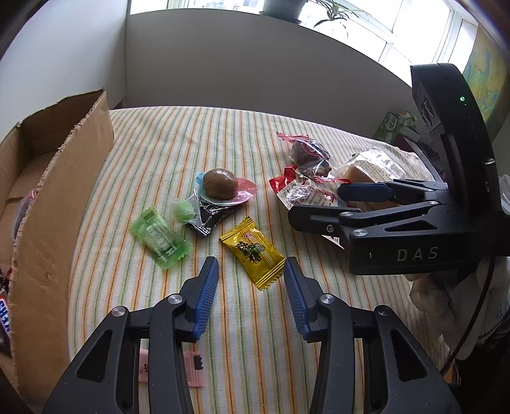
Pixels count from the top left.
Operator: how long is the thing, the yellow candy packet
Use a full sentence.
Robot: The actual length of the yellow candy packet is close to 4.6 centimetres.
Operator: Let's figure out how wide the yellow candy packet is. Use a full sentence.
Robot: A grasp on the yellow candy packet requires a jaw opening of about 2.4 centimetres.
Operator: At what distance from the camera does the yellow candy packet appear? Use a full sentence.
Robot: From where the picture was taken, the yellow candy packet is about 12.6 centimetres away.
